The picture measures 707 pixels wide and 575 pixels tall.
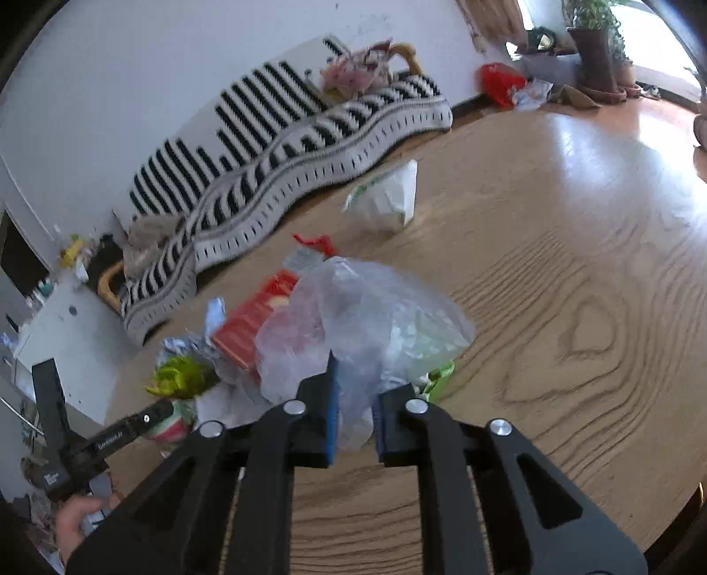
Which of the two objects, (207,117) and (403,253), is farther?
(207,117)

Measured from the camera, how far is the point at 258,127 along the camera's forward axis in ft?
3.67

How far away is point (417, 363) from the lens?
0.10m

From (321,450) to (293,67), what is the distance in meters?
1.57

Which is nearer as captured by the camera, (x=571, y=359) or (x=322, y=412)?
(x=322, y=412)

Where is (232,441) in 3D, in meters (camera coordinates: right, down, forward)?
(-0.037, 0.046, 0.066)

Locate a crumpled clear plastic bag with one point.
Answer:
(363, 323)

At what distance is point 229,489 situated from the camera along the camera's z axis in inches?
2.11

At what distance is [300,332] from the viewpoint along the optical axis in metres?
0.12

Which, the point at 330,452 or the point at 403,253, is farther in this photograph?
the point at 403,253

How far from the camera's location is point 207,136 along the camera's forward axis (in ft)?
3.56

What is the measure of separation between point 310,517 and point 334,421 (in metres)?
0.12

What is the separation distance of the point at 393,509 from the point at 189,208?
1475mm

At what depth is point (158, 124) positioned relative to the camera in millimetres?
1019

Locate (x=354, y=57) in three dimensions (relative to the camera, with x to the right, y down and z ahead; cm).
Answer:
(-0.1, -100.9, 86.1)

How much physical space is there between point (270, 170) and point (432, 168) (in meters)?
0.66

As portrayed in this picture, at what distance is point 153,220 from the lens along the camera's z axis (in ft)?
3.62

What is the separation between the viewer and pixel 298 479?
5.86 inches
